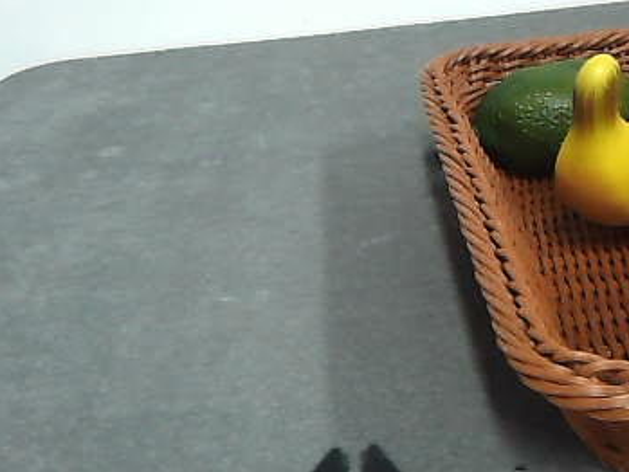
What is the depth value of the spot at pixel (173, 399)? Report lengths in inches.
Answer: The spot at pixel (173, 399) sits about 12.7 inches away.
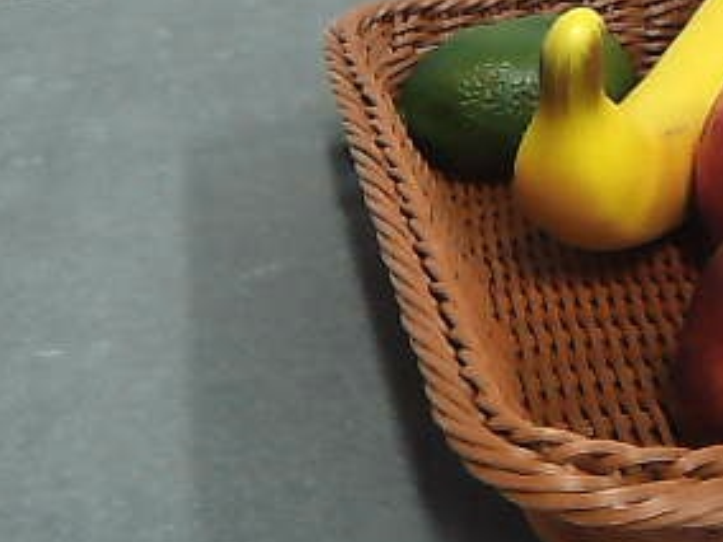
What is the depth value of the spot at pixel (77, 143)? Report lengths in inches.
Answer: The spot at pixel (77, 143) sits about 20.1 inches away.
